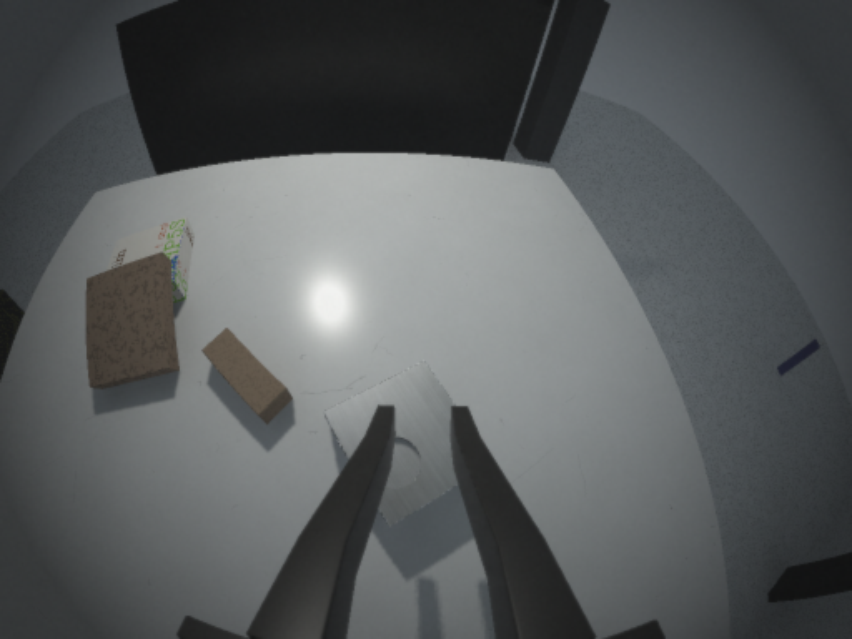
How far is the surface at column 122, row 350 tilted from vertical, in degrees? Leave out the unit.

70

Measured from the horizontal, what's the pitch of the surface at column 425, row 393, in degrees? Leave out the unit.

0

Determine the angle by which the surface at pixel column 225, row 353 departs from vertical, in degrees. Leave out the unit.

90

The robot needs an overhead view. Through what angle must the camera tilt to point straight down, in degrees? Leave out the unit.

35

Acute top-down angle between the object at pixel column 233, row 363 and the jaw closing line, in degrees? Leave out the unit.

35

